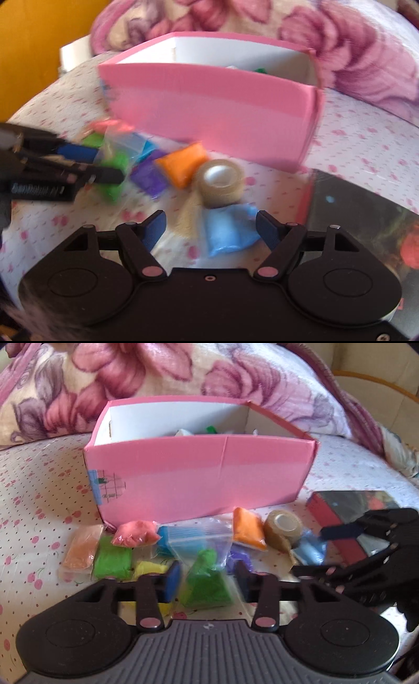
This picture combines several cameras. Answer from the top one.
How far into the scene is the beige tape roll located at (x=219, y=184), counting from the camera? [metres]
0.179 metres
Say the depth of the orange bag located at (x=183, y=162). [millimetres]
204 millimetres
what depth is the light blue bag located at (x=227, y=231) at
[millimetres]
152 millimetres
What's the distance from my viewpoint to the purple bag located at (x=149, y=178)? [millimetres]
204 millimetres
